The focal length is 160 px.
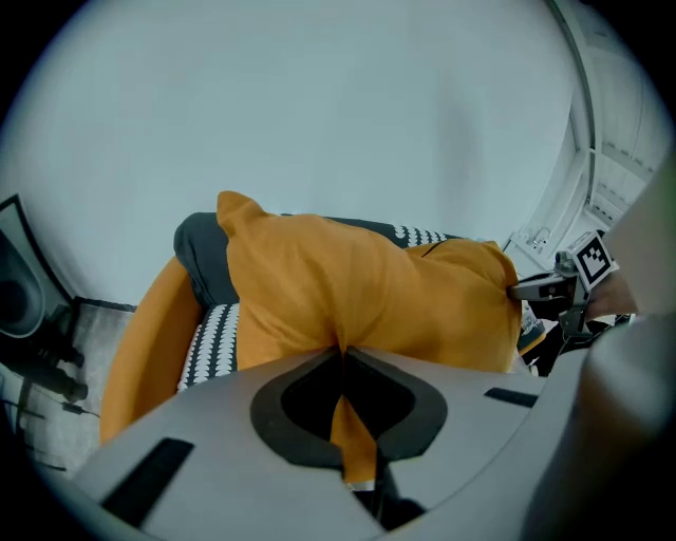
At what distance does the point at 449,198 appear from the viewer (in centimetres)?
56.1

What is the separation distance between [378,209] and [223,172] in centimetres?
49.7

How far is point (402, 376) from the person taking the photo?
0.07 m

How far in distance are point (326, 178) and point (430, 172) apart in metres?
0.38

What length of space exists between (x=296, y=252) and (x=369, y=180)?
1.499 feet

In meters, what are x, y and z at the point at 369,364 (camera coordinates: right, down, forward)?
(0.017, 0.053, 0.082)

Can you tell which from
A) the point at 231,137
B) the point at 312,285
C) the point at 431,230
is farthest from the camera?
the point at 431,230

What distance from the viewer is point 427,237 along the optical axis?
1.970ft

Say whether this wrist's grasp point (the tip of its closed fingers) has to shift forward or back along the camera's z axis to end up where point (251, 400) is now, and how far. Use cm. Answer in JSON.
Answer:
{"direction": "back", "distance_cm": 6.2}

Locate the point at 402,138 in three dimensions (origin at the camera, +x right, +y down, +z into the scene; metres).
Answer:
(0.197, -0.404, 0.389)

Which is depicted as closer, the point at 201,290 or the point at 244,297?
the point at 244,297

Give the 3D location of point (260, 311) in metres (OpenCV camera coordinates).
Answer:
(-0.061, 0.032, 0.116)

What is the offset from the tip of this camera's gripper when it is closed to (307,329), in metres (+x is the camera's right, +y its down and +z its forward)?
(-0.030, -0.012, -0.001)

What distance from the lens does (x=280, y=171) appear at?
1.263ft

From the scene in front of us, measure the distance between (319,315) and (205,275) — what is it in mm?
512

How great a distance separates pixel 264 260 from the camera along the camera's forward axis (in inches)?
4.61

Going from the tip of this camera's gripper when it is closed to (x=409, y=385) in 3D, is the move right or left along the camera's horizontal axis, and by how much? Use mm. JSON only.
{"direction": "right", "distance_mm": 23}

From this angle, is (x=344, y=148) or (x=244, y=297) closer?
(x=244, y=297)

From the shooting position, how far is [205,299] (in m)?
0.45

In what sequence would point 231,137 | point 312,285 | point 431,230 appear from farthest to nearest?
point 431,230 > point 231,137 > point 312,285

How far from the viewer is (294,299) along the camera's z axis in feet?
0.36

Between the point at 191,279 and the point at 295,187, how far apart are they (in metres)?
0.45

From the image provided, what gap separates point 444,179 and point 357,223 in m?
0.40

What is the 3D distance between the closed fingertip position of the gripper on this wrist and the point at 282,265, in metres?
0.08

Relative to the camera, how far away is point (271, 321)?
112 millimetres

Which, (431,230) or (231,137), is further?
(431,230)

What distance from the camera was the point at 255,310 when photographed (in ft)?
0.38
